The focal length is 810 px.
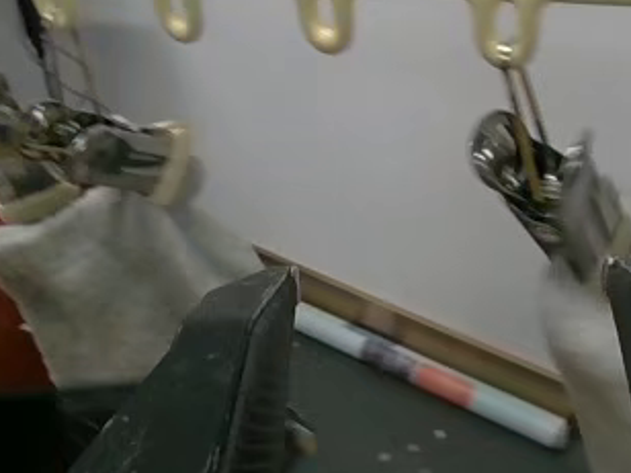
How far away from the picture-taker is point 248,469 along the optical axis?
71 mm

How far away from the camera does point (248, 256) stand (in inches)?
8.86

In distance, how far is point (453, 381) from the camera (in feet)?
3.786

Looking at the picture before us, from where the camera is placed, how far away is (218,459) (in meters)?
0.067

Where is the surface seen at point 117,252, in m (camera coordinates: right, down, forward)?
(-0.053, 0.004, 0.224)

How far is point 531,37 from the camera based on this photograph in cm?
16.2

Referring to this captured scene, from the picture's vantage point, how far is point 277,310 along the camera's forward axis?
90mm

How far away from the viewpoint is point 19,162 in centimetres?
22.1

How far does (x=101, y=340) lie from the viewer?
225 millimetres

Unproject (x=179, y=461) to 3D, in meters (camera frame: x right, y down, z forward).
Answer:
(-0.011, 0.018, 0.067)

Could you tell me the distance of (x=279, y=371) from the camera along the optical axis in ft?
0.285
